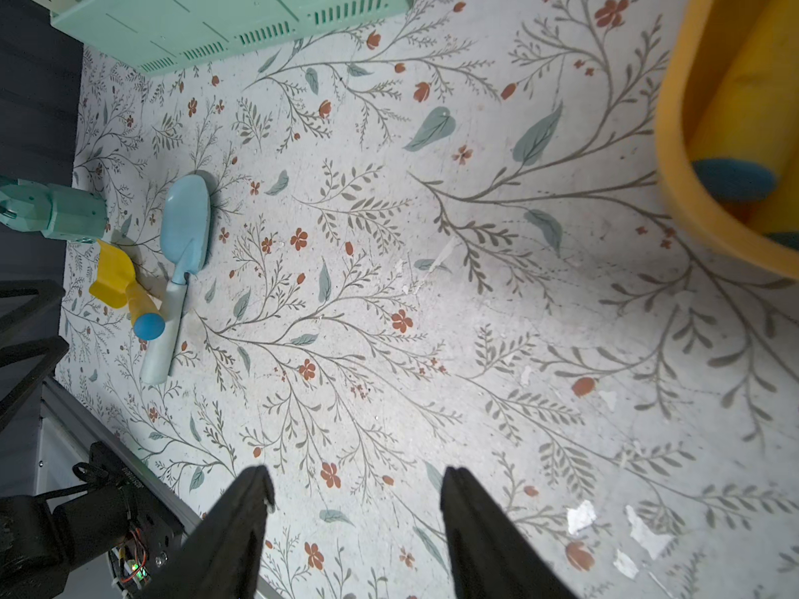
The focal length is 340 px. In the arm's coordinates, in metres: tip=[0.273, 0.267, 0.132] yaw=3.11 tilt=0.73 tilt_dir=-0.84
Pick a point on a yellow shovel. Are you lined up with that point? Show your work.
Yellow shovel: at (115, 288)
Going straight down, the gripper lands at: (469, 394)
Error right in the image ≈ -0.420 m
Error up in the image ≈ 0.067 m
Image right, in the arm's axes = (cos(yaw), sin(yaw)) = (cos(3.11), sin(3.11)) = (-1.000, 0.032)
Image up, in the arm's axes = (-sin(yaw), cos(yaw)) = (-0.032, -1.000)
Move = error right · image right + error up · image up = -0.420 · (-1.000, 0.032) + 0.067 · (-0.032, -1.000) = (0.418, -0.080) m
New position = tip + move = (0.273, 0.267) + (0.418, -0.080) = (0.691, 0.187) m
Length of the move = √(0.418² + (-0.080)²) = 0.426 m
Lined up (within 0.02 m)? 0.426 ≥ 0.02, so no
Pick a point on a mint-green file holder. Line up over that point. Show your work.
Mint-green file holder: at (161, 36)
Going straight down, the gripper lands at: (469, 394)
Error right in the image ≈ -0.253 m
Error up in the image ≈ 0.269 m
Image right, in the arm's axes = (cos(yaw), sin(yaw)) = (cos(3.11), sin(3.11)) = (-1.000, 0.032)
Image up, in the arm's axes = (-sin(yaw), cos(yaw)) = (-0.032, -1.000)
Move = error right · image right + error up · image up = -0.253 · (-1.000, 0.032) + 0.269 · (-0.032, -1.000) = (0.244, -0.277) m
New position = tip + move = (0.273, 0.267) + (0.244, -0.277) = (0.517, -0.010) m
Length of the move = √(0.244² + (-0.277)²) = 0.369 m
Lined up to begin with (within 0.02 m)? 0.369 ≥ 0.02, so no
